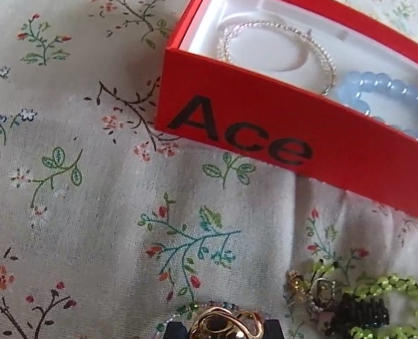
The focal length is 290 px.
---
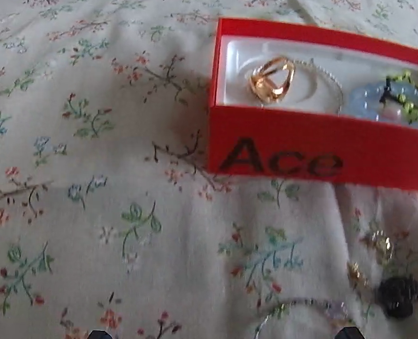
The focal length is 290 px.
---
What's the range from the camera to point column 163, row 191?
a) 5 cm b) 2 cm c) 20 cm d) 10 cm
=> c)
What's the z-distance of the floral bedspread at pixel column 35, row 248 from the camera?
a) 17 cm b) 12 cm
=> a)
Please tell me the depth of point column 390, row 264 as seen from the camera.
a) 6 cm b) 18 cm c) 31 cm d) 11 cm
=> b)
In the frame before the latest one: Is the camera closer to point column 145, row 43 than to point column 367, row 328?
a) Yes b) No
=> b)
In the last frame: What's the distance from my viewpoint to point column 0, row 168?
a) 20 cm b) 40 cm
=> a)
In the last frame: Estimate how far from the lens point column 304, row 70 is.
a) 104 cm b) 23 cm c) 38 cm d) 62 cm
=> b)
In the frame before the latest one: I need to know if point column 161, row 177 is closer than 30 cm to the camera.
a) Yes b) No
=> a)
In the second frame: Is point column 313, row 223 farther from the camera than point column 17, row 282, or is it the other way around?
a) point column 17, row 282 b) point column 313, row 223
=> b)
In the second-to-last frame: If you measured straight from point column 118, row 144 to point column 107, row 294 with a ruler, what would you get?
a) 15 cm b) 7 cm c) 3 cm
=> b)
